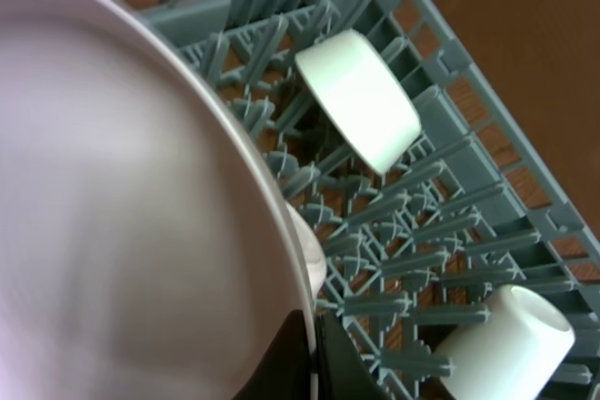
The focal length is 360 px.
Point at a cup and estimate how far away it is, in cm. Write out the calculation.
Location: (348, 76)
Edge pixels: (322, 41), (402, 153)
Apparent size = sqrt((402 - 322)^2 + (153 - 41)^2) = 138 px
True size: about 10.2 cm
Depth = focal length * true size / apparent size = 360 * 10.2 / 138 = 26.6 cm
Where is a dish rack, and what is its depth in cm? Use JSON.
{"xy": [443, 229], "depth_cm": 32.0}
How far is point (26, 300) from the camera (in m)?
0.13
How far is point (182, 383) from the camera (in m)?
0.13
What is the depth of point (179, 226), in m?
0.12
